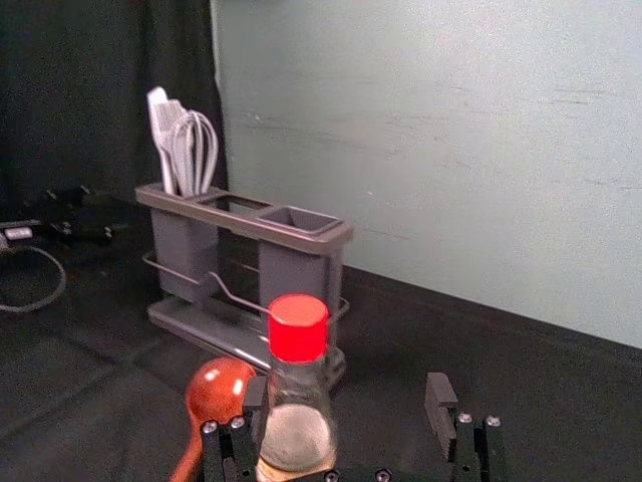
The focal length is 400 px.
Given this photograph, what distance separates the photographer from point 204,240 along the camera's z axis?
0.42 metres

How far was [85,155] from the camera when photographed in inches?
34.85

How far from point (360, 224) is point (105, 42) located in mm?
681

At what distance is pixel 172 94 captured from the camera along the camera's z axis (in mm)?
954

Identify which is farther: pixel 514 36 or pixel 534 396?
pixel 514 36

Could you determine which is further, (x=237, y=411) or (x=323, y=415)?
(x=237, y=411)

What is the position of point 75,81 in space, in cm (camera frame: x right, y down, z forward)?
(-51.4, -33.6, 82.2)

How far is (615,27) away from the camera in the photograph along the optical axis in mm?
609

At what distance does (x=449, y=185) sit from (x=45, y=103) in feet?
2.77

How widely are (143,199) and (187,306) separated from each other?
5.75 inches

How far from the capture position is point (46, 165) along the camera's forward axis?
83.6 cm

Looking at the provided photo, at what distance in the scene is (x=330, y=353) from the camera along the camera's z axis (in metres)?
0.38

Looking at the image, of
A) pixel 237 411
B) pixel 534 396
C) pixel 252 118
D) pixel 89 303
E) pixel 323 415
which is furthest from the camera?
pixel 252 118

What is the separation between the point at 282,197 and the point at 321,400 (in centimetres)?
85.7

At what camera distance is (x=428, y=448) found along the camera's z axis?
336mm

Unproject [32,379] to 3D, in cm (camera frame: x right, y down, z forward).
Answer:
(-27.7, 13.2, 37.7)

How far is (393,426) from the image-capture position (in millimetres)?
353
